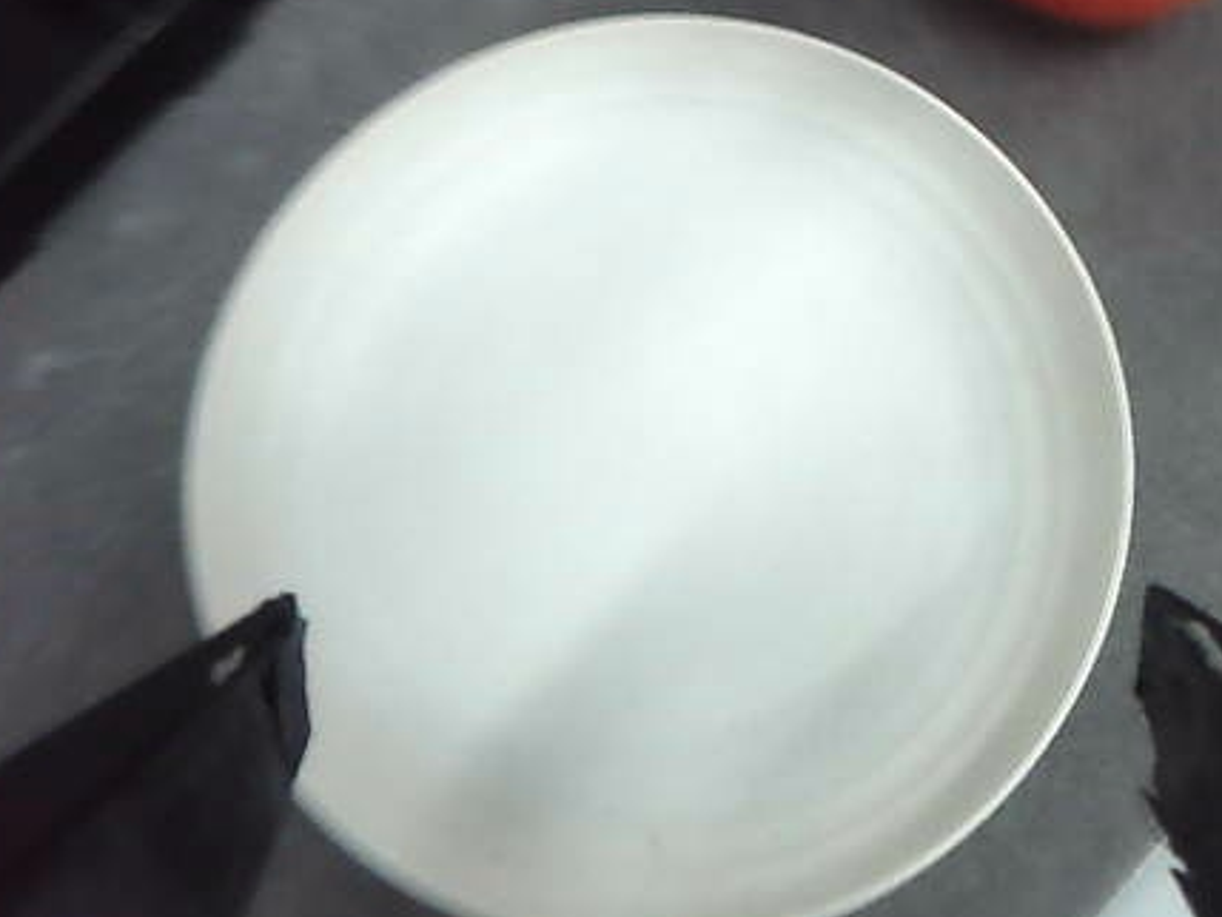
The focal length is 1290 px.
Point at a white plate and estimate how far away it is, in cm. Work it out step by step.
Pixel: (662, 400)
Endpoints: (439, 76), (890, 887)
Span in the image = sqrt((890 - 439)^2 + (887 - 76)^2) = 928 px
Actual span ≈ 19.2 cm
Depth = focal length * actual span / span in the image = 1290 * 19.2 / 928 = 26.7 cm
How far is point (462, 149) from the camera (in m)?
0.29
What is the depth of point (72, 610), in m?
0.30
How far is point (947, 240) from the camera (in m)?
0.28
